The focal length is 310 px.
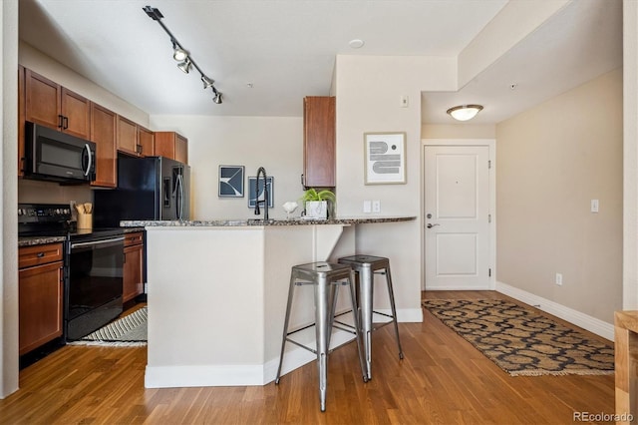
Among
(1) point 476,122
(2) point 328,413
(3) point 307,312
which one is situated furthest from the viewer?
(1) point 476,122

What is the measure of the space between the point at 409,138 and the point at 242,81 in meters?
1.99

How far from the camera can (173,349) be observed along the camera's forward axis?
1.96 meters

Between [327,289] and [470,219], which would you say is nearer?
[327,289]

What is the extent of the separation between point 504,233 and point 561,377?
2.41m

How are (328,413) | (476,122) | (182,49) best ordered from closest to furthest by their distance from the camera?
(328,413)
(182,49)
(476,122)

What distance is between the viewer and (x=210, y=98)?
162 inches

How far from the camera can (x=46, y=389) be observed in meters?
1.92

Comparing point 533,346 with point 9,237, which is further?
point 533,346

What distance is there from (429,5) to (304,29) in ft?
3.16

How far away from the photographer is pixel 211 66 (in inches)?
127

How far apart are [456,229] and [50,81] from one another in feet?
15.5

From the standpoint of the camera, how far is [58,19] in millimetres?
2430

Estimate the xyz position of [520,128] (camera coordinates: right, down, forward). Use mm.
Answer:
(2462, -1028, 3836)

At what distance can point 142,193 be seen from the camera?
3.75m

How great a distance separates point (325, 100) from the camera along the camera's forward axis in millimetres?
3146

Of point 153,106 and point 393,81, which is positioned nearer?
point 393,81

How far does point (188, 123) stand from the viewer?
4.85 metres

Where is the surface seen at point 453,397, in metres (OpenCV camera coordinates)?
(0.78, 1.08, 1.83)

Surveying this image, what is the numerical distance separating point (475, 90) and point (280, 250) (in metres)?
2.57

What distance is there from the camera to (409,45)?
9.49ft

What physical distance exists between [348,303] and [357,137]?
62.1 inches

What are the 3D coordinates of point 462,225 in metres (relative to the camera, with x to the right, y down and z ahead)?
(1.96, 0.18, 4.31)
